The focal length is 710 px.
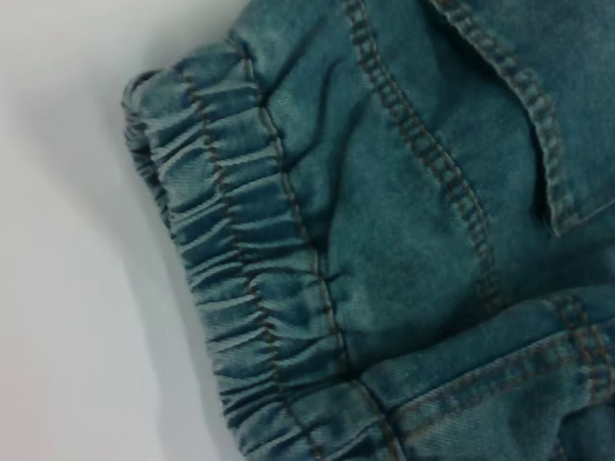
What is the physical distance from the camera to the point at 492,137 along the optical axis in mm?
253

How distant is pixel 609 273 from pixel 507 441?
7.4 cm

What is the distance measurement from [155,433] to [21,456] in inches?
1.47

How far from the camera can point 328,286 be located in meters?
0.23

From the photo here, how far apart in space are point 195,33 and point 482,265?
12.8 cm

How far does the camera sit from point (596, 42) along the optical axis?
278 millimetres

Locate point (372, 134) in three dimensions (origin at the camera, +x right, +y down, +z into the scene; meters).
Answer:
(0.022, -0.033, 0.247)

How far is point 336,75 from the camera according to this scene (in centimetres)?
25.2

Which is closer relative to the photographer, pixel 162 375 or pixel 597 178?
pixel 162 375

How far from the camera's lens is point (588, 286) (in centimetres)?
24.7

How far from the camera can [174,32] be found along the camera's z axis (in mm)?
250

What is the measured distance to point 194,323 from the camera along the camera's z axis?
0.23 meters

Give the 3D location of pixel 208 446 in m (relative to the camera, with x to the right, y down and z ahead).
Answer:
(-0.030, 0.067, 0.222)

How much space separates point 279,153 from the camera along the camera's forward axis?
0.23m

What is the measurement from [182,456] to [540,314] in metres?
0.12

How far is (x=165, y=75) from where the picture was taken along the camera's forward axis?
0.21m

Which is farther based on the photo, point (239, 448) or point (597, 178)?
point (597, 178)

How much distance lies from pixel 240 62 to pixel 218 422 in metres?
0.11

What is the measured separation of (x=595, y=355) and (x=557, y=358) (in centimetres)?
1.3

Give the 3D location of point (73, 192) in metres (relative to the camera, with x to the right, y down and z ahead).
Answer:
(-0.073, -0.012, 0.228)
